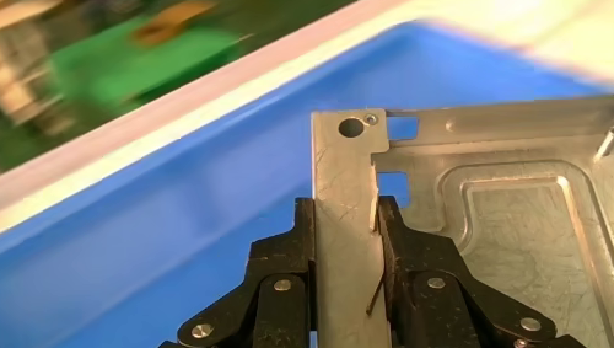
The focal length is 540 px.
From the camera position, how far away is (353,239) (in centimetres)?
15.2

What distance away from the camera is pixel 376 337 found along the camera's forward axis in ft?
0.449

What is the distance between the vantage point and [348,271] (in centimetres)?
14.7

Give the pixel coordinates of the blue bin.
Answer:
(96,272)

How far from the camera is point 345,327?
0.454ft

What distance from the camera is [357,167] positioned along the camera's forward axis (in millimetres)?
165

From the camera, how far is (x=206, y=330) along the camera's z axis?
107mm
